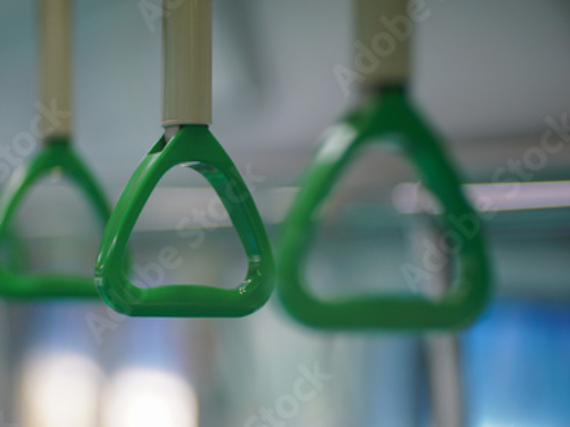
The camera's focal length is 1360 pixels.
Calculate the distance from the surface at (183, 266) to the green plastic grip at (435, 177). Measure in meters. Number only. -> 0.71
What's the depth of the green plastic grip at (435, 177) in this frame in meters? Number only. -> 0.91
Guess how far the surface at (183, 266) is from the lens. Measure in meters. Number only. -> 1.59
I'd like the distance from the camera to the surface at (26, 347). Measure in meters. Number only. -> 1.89
